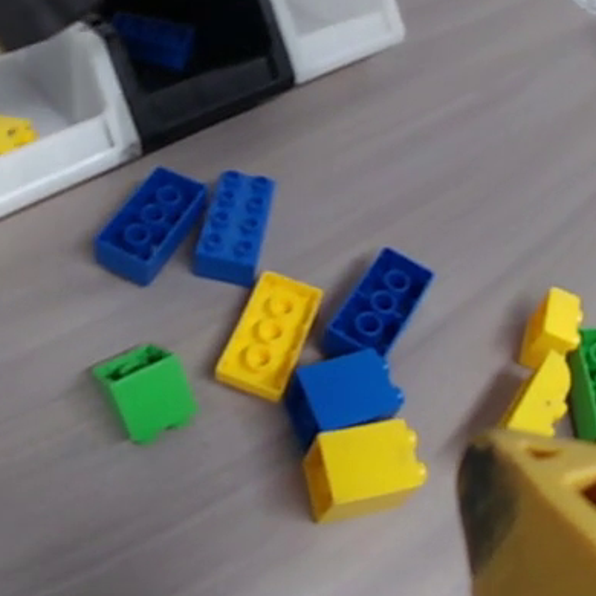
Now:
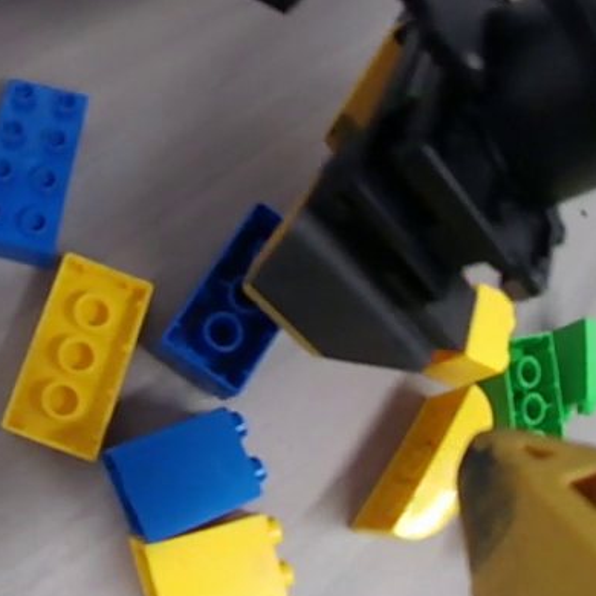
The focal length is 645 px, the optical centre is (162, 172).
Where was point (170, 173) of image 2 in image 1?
[330, 235]
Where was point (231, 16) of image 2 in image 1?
[367, 142]
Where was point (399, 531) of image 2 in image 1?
hidden
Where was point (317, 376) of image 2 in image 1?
[439, 360]
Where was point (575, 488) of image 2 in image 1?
on the gripper
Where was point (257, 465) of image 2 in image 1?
[398, 391]
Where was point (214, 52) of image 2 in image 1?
[357, 165]
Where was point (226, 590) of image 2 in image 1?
[377, 469]
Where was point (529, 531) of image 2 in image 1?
on the gripper
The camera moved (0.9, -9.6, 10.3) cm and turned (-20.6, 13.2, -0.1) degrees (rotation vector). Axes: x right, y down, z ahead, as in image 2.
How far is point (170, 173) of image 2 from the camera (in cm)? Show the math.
Match in image 1: (330, 235)
Lens distortion: small
With the camera's turn undone = (330, 235) rotated by (20.6, -13.2, 0.1) degrees = (179, 0)
Shift in y = 0 - 173 = -173 px
Pixels from centre = 0 - 172 = -172 px
Depth = (focal length * move down - pixels from centre * move ahead) / shift = (645 * (-9.6) - (-172) * 10.3) / (-173) = (-6192 - (-1771.6)) / (-173) = -4420.4 / (-173) = 25.6 cm
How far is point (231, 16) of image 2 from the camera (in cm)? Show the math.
Match in image 1: (367, 142)
Lens distortion: too large to triangulate
Depth by eye ~ 30.0 cm
